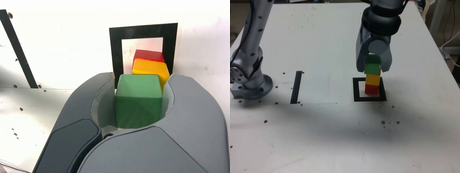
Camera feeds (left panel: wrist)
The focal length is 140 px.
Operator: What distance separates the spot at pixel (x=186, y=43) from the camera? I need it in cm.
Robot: 20.2 cm
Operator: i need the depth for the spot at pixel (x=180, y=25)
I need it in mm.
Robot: 192 mm
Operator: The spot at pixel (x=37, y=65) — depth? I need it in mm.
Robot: 272 mm
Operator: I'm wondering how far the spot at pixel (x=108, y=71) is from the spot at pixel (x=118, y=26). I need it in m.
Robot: 0.075 m
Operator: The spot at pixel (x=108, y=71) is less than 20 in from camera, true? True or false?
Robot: true
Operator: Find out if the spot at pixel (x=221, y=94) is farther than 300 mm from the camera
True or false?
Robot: false
